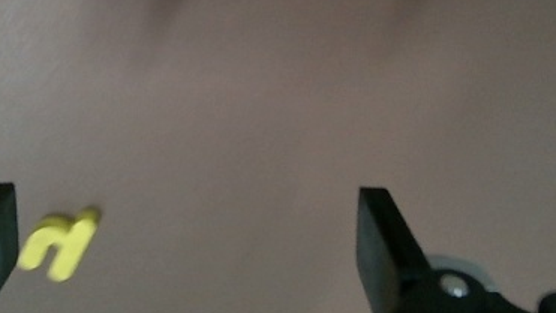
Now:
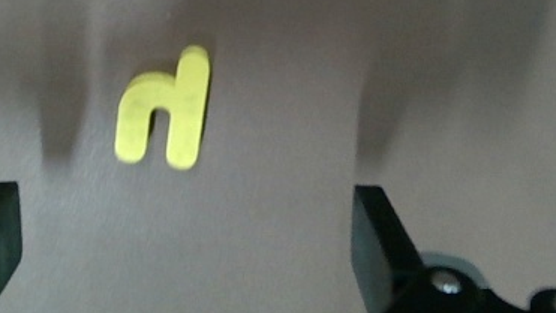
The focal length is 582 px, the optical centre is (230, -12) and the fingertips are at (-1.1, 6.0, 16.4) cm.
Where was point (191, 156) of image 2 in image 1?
[67, 275]
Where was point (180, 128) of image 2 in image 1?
[64, 258]
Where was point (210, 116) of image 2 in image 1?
[85, 252]
